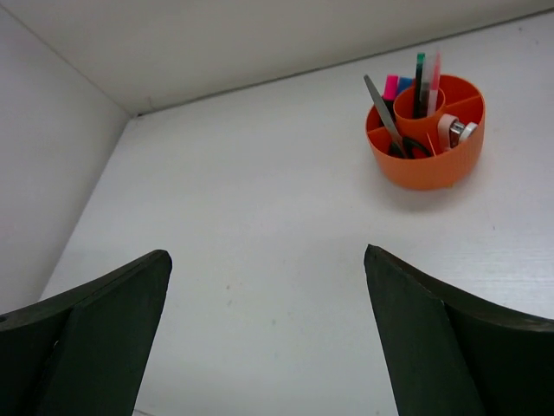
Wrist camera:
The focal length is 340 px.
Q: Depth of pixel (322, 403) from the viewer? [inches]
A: 16.7 inches or so.
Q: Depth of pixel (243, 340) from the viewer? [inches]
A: 20.2 inches or so.
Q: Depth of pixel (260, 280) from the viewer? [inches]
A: 21.7 inches or so.
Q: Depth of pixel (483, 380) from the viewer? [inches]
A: 2.5 inches or so.
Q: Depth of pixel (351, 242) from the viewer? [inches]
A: 20.3 inches or so.
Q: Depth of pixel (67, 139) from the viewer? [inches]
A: 35.6 inches or so.
